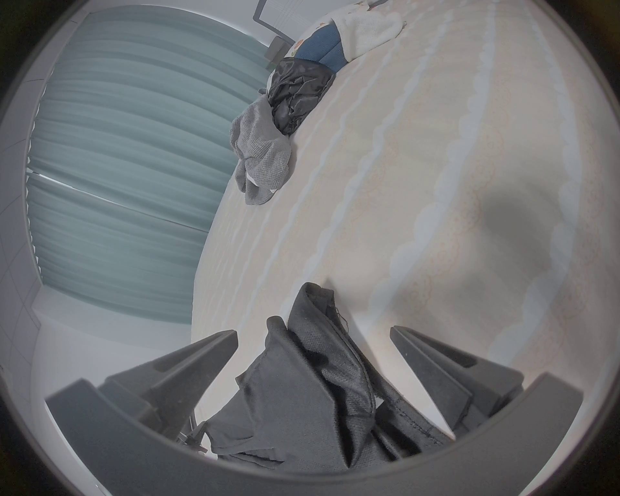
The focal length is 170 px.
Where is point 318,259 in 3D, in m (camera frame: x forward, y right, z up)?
(0.160, 0.008, -0.010)

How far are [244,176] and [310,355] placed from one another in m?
0.411

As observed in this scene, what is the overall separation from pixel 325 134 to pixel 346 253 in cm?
18.2

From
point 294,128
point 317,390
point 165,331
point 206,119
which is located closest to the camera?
point 317,390

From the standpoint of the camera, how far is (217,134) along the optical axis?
3.517ft

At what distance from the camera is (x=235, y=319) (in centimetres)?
29.1

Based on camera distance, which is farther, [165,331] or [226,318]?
[165,331]

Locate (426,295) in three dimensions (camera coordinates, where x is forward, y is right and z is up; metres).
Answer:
(0.082, 0.067, -0.027)

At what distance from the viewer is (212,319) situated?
440mm

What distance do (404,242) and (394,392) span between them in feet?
0.316

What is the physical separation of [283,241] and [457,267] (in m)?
0.186

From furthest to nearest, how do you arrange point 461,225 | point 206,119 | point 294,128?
point 206,119, point 294,128, point 461,225

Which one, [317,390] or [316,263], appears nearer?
[317,390]

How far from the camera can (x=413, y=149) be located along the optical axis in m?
0.105

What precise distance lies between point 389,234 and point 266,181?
0.734 feet

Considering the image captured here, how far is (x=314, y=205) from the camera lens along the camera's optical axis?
186 mm

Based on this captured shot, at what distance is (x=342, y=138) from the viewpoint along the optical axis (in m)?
0.178

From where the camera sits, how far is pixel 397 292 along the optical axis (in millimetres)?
96

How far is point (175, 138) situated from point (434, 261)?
1646mm

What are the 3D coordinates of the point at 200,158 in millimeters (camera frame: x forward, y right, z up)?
(1115, -891, 731)

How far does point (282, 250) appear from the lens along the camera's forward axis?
0.213 m

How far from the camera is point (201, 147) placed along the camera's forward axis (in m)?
1.069

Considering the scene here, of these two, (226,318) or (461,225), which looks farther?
(226,318)
